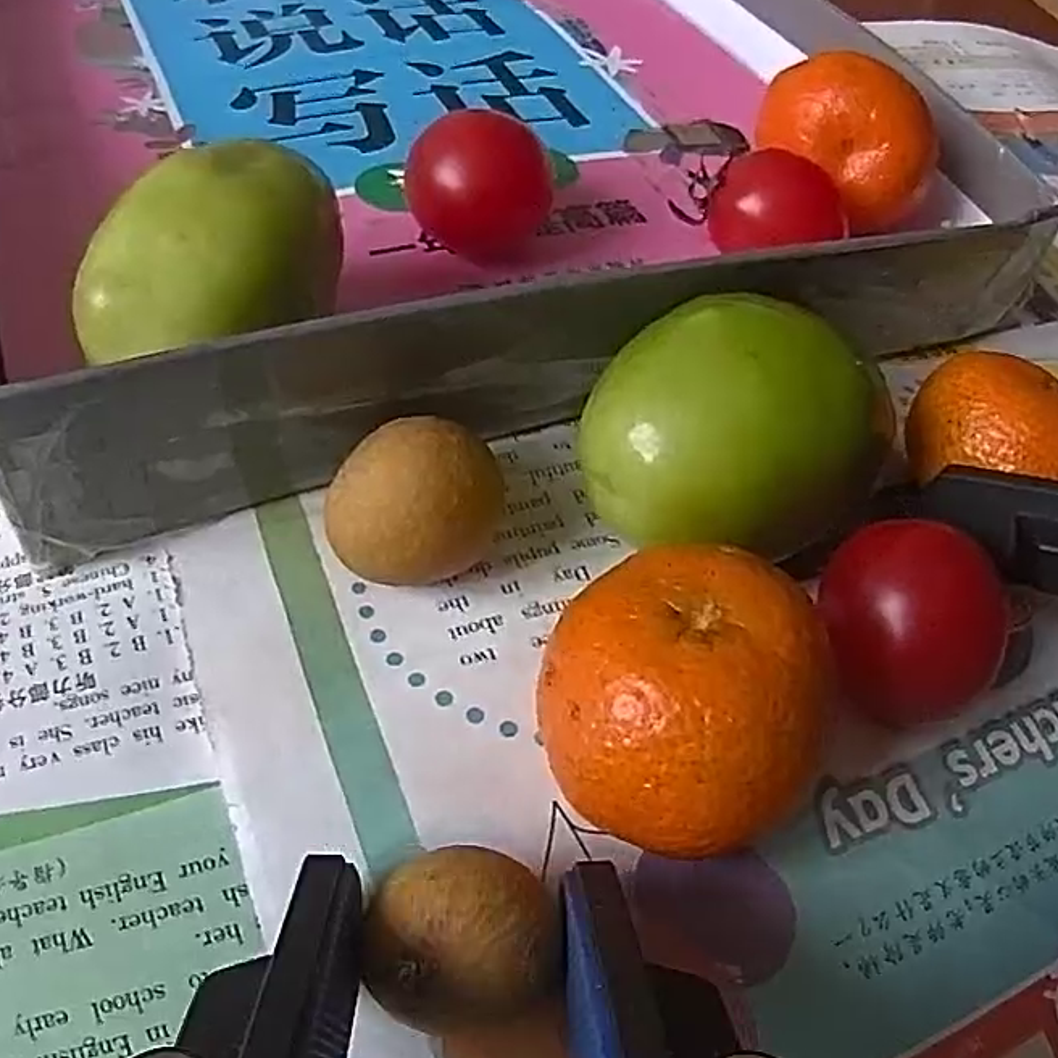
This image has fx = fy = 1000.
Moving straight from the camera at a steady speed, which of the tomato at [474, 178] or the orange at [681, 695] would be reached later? the tomato
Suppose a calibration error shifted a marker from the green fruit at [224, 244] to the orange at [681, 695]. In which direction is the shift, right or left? right
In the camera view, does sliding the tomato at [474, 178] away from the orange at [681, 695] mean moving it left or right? left
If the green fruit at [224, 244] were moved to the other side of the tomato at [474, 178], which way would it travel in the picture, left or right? right
